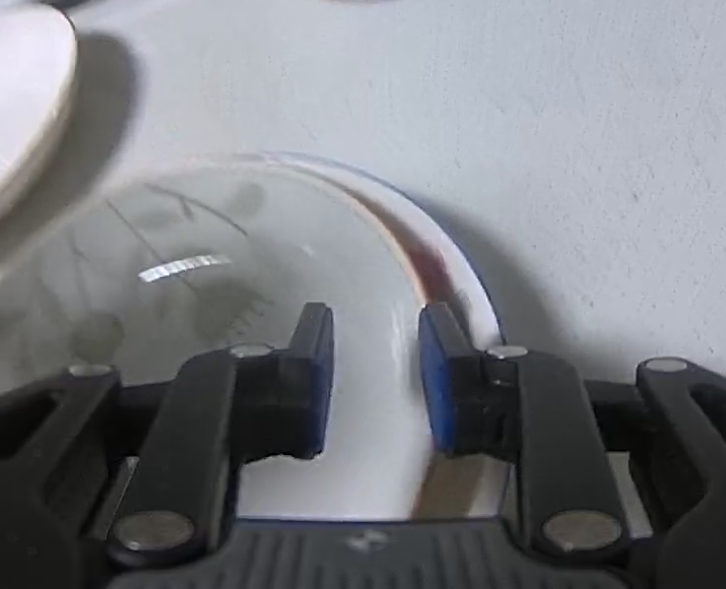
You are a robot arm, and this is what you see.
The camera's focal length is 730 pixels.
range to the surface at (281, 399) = 0.097m.
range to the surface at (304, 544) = 0.060m.
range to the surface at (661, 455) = 0.080m.
